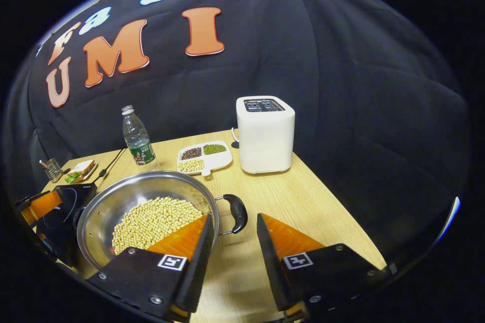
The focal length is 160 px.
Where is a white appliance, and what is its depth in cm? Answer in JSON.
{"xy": [265, 115], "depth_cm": 29.4}
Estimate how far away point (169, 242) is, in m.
0.091
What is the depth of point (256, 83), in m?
0.658
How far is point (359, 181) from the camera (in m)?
0.533
